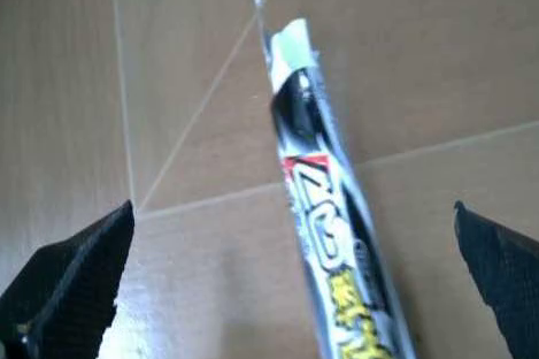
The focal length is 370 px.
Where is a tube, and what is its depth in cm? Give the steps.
Location: (343, 300)
Endpoints: (299, 244), (373, 221)
Apparent span = √((373 - 299)² + (244 - 221)²) = 77 px
Actual span ≈ 3.6 cm
Distance from the camera = focal length · actual span / apparent span = 370 · 3.6 / 77 = 17.3 cm
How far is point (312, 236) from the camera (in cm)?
17.7
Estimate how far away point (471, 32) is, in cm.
24.2
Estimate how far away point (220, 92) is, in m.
0.22
